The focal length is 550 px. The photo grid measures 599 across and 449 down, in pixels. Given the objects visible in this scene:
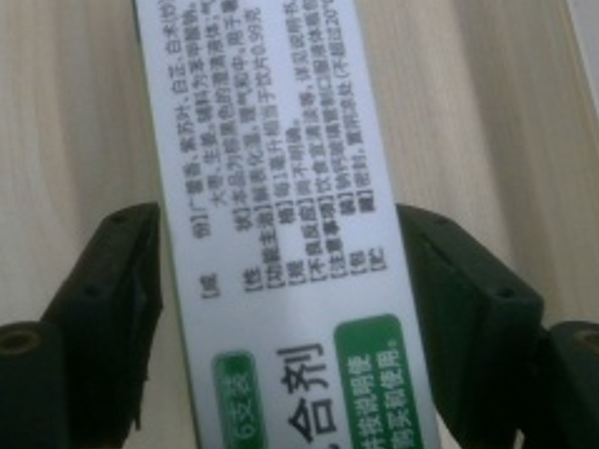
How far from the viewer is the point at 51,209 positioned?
145mm

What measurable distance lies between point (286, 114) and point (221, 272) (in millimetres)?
20

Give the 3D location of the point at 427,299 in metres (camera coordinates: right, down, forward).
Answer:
(0.019, 0.011, 0.087)

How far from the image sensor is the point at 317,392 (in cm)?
6.2

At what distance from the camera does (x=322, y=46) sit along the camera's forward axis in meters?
0.07

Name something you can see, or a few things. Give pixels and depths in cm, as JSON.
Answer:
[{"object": "box", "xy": [256, 159], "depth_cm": 6.3}]

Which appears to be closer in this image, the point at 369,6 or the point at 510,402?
the point at 510,402

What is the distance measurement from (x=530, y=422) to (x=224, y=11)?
0.06m

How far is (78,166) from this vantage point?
14.7 cm

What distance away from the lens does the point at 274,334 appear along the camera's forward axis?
6.2cm

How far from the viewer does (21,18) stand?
0.15 meters

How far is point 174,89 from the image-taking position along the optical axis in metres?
0.06

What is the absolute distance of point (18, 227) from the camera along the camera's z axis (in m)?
0.14

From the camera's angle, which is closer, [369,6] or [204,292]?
[204,292]

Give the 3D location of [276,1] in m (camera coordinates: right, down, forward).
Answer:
(-0.003, -0.027, 0.065)

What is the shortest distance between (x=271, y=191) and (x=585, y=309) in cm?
13.8
